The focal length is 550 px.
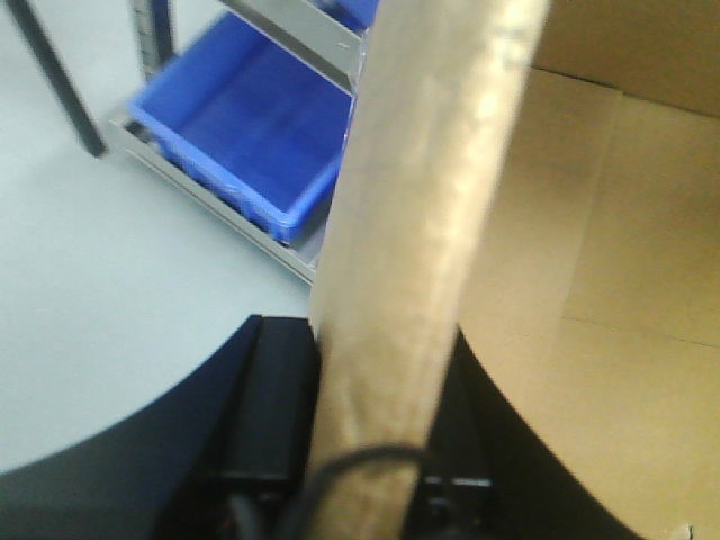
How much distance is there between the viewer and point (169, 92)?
1.08 meters

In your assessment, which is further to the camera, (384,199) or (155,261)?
(155,261)

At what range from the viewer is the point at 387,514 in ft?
0.23

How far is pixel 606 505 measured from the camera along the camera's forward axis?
1.030ft

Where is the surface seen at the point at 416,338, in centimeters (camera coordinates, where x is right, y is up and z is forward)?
(0.9, -1.2, 7.0)

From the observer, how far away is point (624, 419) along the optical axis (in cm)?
32.2

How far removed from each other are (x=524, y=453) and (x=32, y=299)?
1258mm

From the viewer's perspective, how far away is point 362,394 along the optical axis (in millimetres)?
75

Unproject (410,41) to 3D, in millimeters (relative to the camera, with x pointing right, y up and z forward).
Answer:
(9, 30, 80)

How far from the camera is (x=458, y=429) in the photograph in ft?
0.25

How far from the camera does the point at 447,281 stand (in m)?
0.07

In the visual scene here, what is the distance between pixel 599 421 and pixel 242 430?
29.7 centimetres

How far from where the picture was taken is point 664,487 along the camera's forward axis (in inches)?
12.41

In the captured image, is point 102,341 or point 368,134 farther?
point 102,341

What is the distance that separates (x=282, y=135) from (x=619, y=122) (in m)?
0.93

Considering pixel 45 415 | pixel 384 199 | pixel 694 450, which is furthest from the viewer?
pixel 45 415

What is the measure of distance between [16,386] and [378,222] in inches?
52.50

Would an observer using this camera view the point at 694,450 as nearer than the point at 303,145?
Yes

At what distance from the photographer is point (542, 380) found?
1.056ft

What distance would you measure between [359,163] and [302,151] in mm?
1110

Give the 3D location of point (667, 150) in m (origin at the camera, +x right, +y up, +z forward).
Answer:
(0.189, 0.057, 0.330)

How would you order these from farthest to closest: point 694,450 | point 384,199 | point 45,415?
1. point 45,415
2. point 694,450
3. point 384,199

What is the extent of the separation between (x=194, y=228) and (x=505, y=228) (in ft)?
3.23
